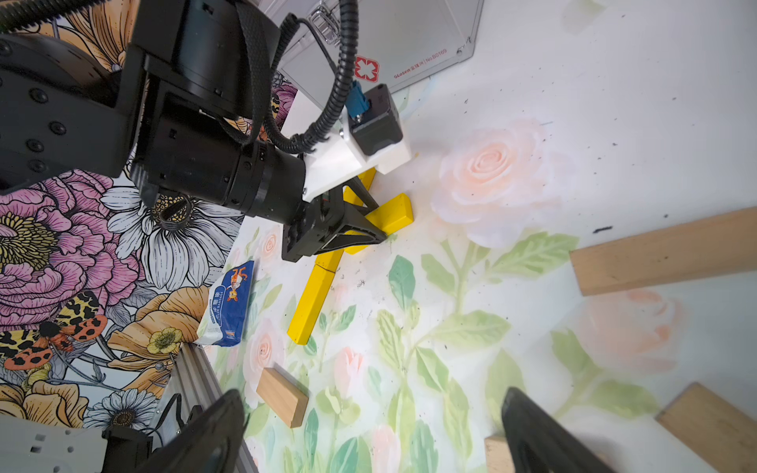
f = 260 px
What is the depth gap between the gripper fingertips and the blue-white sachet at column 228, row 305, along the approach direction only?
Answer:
Roughly 301 mm
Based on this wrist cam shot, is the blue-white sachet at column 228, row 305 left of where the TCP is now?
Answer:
Yes
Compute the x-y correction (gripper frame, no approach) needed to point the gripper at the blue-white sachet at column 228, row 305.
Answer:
Left 249 mm, then down 200 mm
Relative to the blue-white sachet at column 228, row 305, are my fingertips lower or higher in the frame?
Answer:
Lower
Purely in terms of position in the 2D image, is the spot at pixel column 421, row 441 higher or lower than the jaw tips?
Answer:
Lower
